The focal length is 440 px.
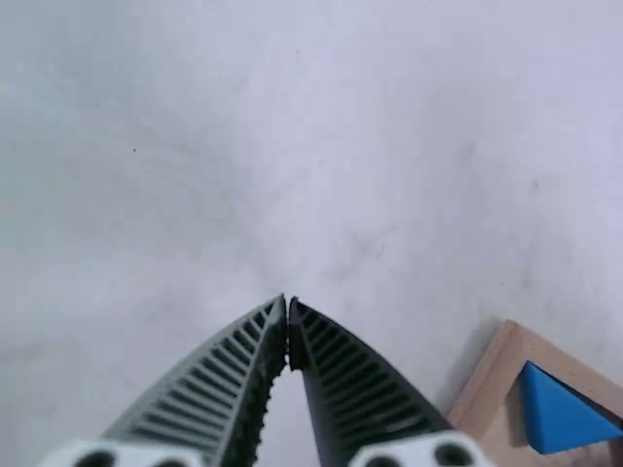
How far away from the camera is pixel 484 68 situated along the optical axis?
0.531ft

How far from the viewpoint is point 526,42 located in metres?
0.16

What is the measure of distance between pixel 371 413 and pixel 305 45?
123mm

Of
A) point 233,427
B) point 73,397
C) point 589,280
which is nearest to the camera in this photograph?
point 233,427

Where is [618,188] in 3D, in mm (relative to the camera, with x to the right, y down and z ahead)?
(117, -18, 168)

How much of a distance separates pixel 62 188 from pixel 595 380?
0.639 ft

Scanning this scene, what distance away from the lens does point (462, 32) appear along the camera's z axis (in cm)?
16.1

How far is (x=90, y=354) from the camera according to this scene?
0.14 metres

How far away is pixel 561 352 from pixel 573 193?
59 millimetres

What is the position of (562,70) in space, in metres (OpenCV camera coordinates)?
(0.094, -0.062, 0.165)

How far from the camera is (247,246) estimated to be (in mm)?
151

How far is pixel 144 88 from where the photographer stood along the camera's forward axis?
14.8 cm

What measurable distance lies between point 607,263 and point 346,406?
133 millimetres

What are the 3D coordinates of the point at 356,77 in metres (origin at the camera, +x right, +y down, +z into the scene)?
(0.016, -0.056, 0.156)

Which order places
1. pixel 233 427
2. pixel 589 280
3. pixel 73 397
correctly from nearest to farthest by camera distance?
pixel 233 427 → pixel 73 397 → pixel 589 280

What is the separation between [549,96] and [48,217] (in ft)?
0.60

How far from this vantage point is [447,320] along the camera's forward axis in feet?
0.52

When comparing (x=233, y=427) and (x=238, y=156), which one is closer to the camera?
(x=233, y=427)

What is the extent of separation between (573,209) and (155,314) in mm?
156

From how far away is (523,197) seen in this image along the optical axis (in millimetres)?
163

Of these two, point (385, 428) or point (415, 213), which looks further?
point (415, 213)

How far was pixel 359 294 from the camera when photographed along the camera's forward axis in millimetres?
156
